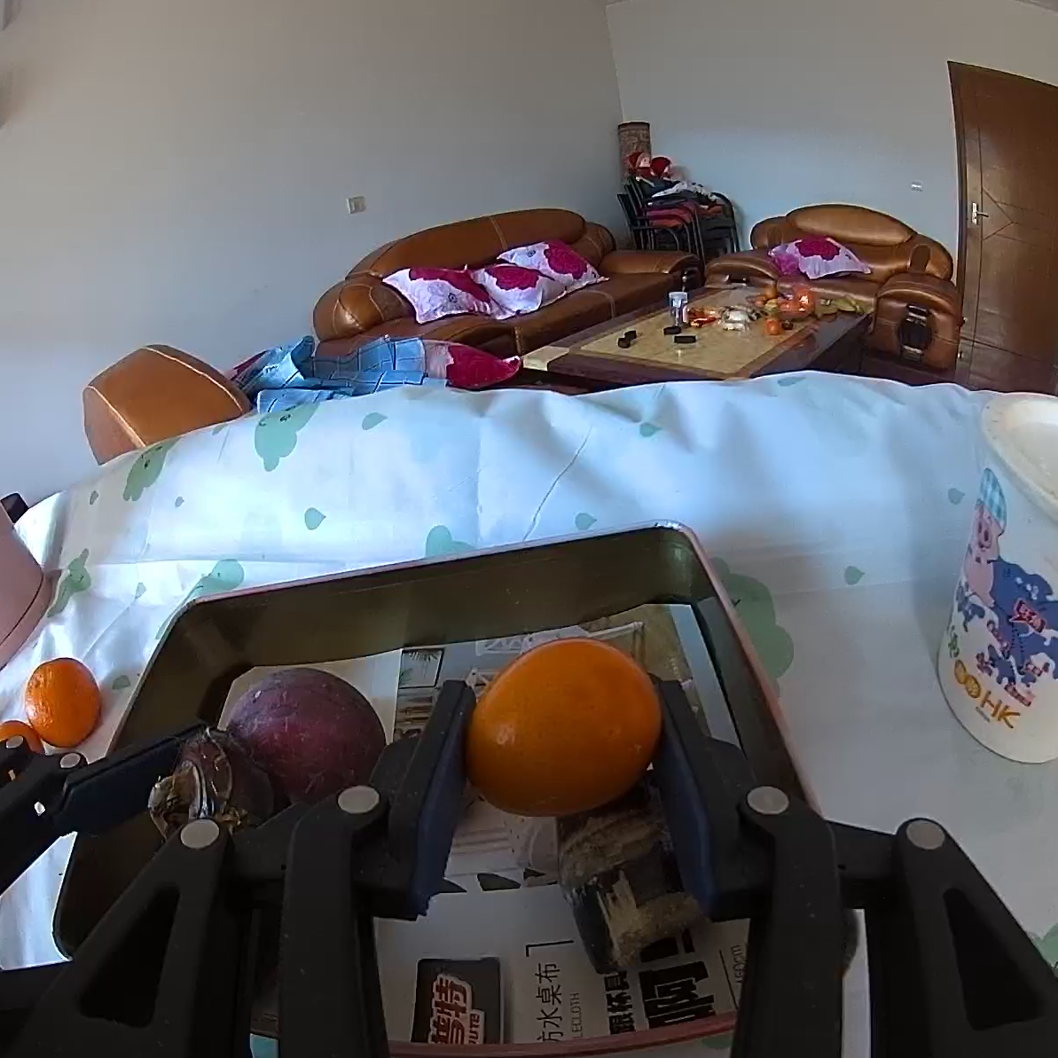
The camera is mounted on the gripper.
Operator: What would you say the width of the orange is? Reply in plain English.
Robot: 3.7 cm, roughly.
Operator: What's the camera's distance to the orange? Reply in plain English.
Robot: 9.6 cm from the camera.
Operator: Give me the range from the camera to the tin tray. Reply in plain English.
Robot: It's 18.9 cm away.
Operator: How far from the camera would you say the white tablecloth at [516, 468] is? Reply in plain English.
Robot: 23.8 cm, roughly.
